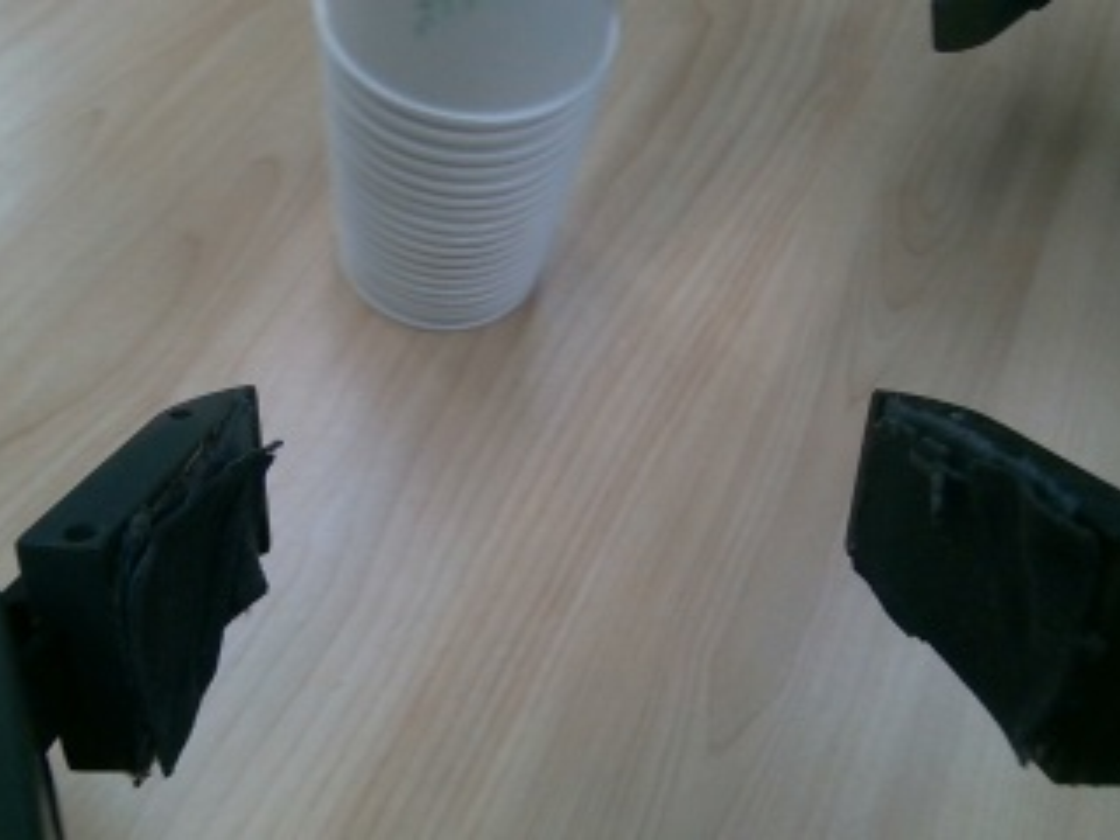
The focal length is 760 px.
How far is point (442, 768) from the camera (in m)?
0.203
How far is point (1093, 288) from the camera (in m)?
0.296
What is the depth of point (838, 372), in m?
0.267
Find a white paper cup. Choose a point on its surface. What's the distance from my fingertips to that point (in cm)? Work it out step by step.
Where the fingertips would meet: at (550, 434), depth ≈ 11.2 cm
White paper cup: at (463, 78), depth ≈ 16.2 cm
Ahead = object depth − fingertip depth = 16.2 − 11.2 = 5.0 cm
Right of the fingertips ≈ -1.4 cm
Down from the fingertips ≈ -7.5 cm
Total distance = √(ahead² + right² + down²) = √(5.0² + (-1.4)² + (-7.5)²) = 9.1 cm
